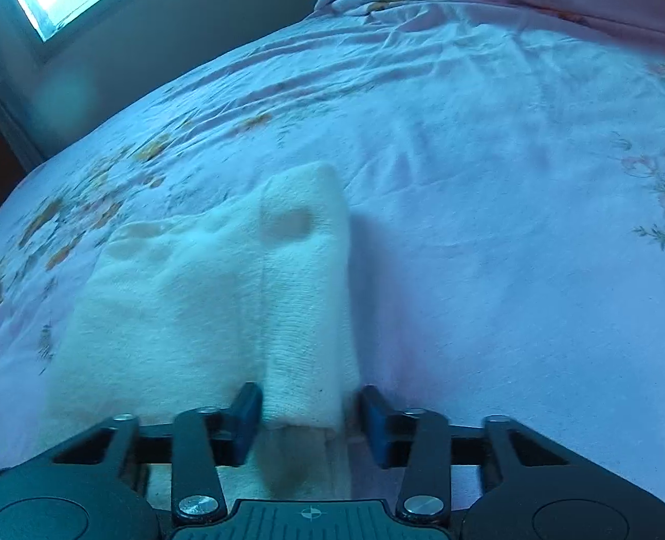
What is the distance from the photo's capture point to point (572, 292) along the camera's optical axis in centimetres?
15.3

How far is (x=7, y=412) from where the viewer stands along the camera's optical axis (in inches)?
8.54

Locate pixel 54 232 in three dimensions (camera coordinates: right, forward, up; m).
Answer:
(-0.389, 0.438, 0.062)

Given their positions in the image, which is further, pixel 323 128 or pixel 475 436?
pixel 323 128

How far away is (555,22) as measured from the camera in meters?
0.376

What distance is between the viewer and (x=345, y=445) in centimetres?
11.7

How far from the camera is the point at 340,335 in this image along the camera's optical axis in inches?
5.32

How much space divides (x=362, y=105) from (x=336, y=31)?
389mm

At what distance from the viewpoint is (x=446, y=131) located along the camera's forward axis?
266 mm

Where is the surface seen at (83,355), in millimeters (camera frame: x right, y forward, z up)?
(-131, 168, -43)

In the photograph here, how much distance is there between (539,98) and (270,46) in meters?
0.585

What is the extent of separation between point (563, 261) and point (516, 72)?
24.6cm

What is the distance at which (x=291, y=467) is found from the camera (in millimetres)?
113

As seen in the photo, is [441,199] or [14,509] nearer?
[14,509]

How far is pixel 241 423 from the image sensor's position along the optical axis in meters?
0.093

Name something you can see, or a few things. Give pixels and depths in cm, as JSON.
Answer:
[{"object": "garment", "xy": [219, 297], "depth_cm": 16.8}, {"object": "folded raised strip", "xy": [311, 307], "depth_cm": 14.2}]

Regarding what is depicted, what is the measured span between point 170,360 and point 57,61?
6.578ft

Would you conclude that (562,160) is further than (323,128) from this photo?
No
